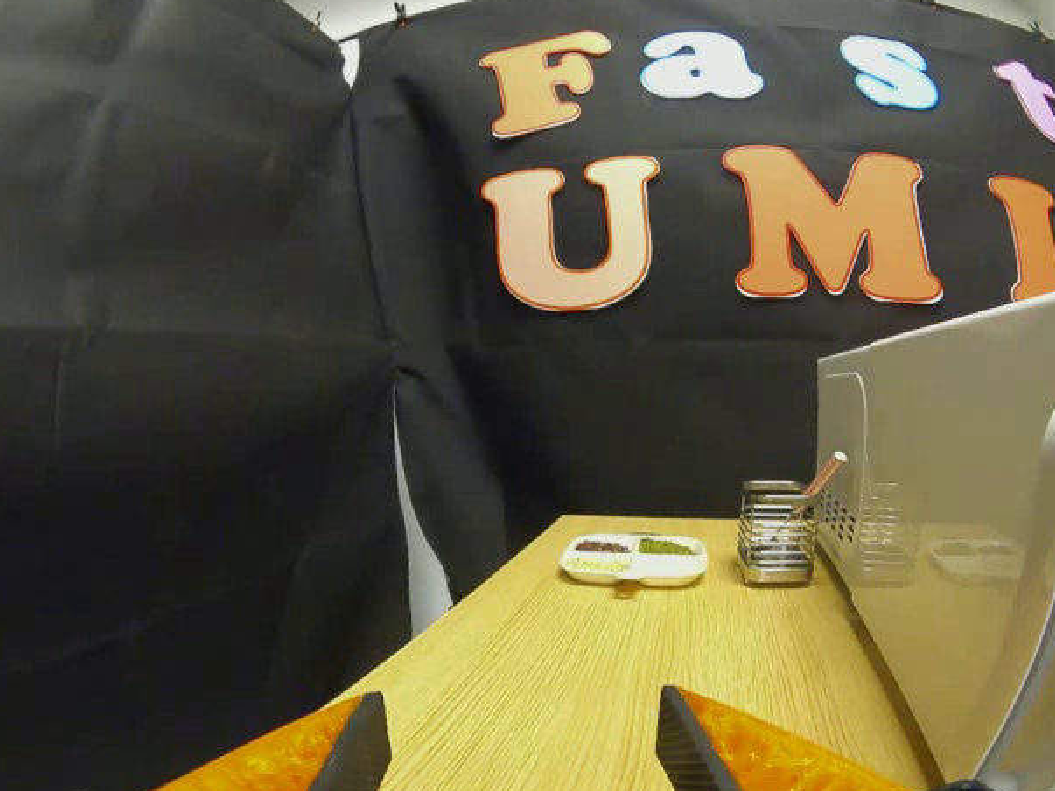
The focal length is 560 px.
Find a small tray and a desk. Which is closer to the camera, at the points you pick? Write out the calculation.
Small tray: at (634, 559), depth ~ 61.5 cm
Desk: at (529, 695), depth ~ 33.9 cm
Comparison: 33.9 < 61.5
Answer: desk
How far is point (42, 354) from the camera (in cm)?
40.9
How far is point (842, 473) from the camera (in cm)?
48.2
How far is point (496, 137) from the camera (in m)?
0.91
